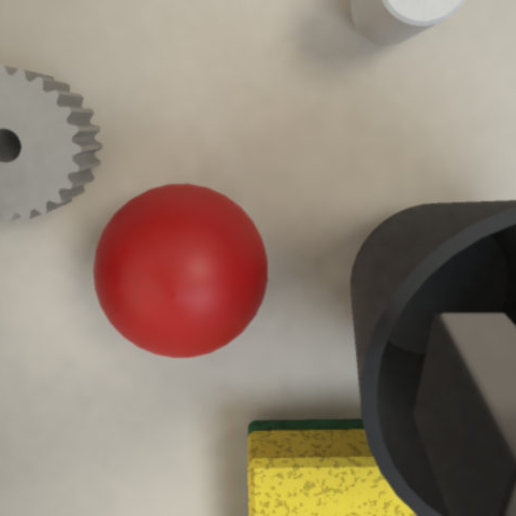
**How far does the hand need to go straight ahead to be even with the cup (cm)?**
around 8.1 cm

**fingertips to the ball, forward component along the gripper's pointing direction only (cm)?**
around 4.6 cm

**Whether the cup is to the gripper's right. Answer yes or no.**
yes

